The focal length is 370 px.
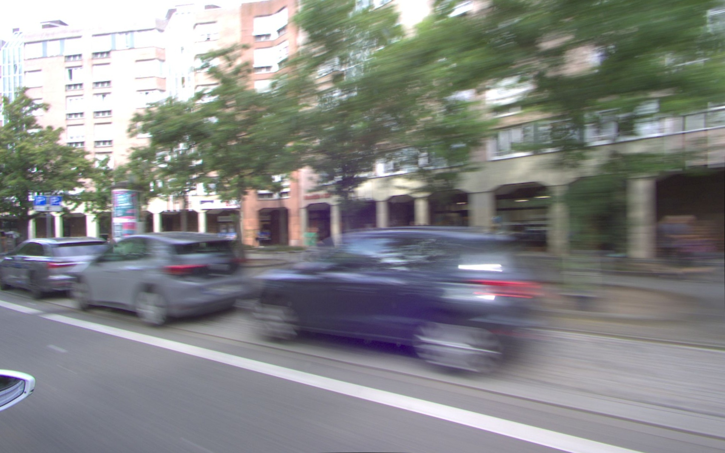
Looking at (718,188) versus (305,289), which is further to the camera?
(718,188)

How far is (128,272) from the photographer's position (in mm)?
6574

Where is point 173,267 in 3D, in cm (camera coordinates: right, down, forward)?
(-309, 53, 606)

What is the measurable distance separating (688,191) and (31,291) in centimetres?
2406

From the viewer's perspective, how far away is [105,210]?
29466 millimetres

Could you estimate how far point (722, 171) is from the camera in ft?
47.2

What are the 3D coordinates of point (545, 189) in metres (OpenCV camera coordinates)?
(9.80, -2.27, 19.95)

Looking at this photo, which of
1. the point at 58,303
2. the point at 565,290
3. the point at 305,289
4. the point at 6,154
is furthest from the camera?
the point at 6,154

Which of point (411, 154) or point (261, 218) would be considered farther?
point (261, 218)

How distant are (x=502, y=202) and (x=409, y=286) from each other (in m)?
19.6

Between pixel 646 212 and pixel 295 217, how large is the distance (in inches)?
923

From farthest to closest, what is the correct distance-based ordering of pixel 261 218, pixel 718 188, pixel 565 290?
pixel 261 218
pixel 718 188
pixel 565 290

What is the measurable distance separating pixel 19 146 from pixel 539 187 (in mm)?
27398

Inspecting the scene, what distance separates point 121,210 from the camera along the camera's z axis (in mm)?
20743

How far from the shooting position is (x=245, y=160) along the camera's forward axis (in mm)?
15543

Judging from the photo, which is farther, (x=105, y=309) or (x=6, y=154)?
(x=6, y=154)

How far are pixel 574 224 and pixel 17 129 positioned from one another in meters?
29.0

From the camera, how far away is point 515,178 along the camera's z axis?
18.6 metres

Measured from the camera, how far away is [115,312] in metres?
7.36

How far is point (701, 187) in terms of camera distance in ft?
51.6

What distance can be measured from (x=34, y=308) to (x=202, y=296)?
456 centimetres

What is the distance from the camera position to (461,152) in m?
14.7

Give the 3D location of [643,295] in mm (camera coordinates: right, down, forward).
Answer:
(5820, 1229, 7691)
